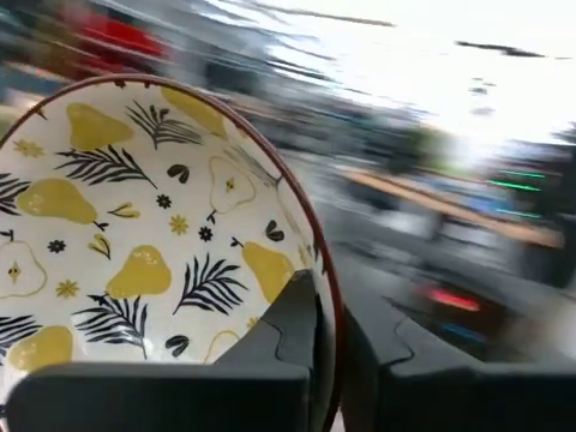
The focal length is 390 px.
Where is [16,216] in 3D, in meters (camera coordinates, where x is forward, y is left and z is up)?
(0.138, 0.101, 0.000)

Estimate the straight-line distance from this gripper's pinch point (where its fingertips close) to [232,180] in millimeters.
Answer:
48

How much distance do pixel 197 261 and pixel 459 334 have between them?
7.959 feet

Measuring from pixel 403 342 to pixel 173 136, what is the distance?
98 mm

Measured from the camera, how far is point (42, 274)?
0.471 ft

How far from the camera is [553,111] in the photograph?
276.9 centimetres

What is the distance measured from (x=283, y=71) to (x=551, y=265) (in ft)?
9.374

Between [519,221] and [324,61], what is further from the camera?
[324,61]

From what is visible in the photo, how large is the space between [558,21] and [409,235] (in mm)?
1968

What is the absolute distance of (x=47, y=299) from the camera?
0.144 m

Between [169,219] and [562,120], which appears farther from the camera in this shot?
[562,120]

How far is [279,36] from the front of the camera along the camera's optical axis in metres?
3.895

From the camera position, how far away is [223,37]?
3.947 meters

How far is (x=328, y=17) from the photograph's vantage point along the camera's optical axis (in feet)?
12.368

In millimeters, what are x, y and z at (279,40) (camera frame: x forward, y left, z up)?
(3895, 93, 1791)

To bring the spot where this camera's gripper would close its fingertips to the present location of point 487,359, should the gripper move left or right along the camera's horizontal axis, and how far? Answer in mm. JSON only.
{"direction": "right", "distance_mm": 1115}

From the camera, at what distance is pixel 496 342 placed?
2139 millimetres

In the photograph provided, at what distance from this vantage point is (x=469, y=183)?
288.7cm

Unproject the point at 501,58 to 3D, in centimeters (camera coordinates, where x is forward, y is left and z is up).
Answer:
(301.2, -166.4, 123.4)

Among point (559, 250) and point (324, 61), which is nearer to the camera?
point (559, 250)

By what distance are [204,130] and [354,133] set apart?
361.6 cm

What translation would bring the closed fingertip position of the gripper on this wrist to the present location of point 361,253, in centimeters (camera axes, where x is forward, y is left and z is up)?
(277.3, -54.2, -26.4)

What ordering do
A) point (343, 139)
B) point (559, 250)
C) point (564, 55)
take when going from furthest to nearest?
point (343, 139) > point (564, 55) > point (559, 250)

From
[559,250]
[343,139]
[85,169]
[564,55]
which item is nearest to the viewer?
[85,169]

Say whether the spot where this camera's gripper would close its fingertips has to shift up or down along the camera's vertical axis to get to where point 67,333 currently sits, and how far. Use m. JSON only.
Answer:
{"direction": "down", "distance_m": 0.026}

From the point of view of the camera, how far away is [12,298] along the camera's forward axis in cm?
13.8

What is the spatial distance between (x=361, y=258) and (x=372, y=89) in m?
1.676
